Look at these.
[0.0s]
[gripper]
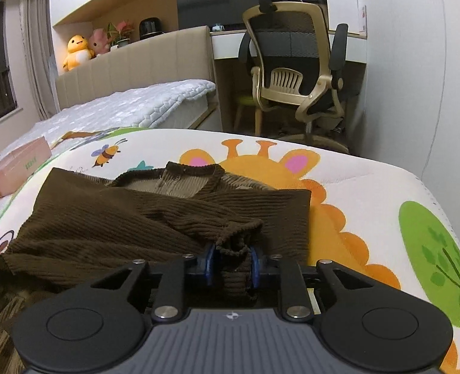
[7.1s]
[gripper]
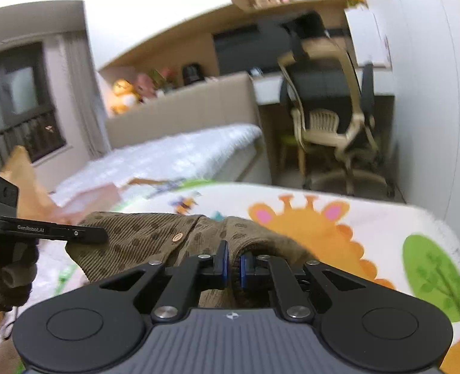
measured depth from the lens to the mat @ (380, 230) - 28.0 cm
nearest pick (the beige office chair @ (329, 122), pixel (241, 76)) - the beige office chair @ (329, 122)
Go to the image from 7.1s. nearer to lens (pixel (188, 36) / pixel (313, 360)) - pixel (313, 360)
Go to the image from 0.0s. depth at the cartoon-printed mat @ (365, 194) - 20.8 cm
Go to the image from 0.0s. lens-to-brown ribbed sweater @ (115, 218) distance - 15.1 cm
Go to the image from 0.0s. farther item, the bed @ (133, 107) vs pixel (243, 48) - pixel (243, 48)
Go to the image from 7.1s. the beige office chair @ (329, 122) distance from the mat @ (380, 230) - 89.5 cm
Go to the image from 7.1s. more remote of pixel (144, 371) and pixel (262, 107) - pixel (262, 107)
